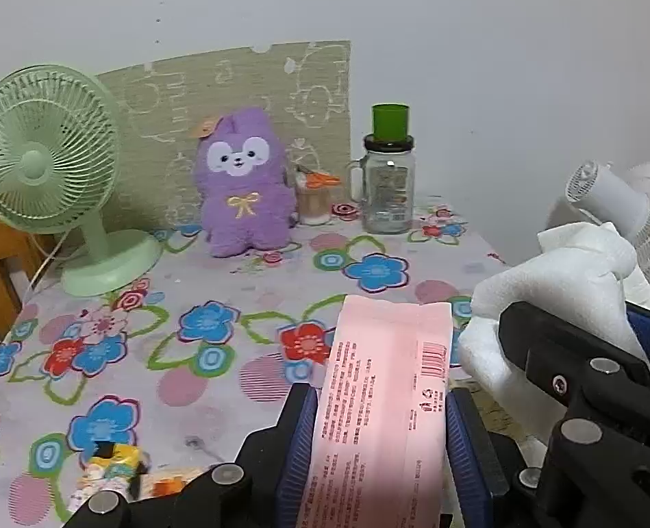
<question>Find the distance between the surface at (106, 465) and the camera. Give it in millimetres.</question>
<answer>282</answer>
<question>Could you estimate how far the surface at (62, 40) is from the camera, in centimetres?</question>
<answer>51.9</answer>
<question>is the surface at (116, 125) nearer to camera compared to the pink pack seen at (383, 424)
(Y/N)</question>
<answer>N.</answer>
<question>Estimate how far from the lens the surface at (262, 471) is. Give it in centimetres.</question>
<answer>7.9</answer>
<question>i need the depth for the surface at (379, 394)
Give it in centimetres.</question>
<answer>12.0</answer>
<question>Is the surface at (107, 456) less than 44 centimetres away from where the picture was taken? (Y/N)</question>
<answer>Y.</answer>
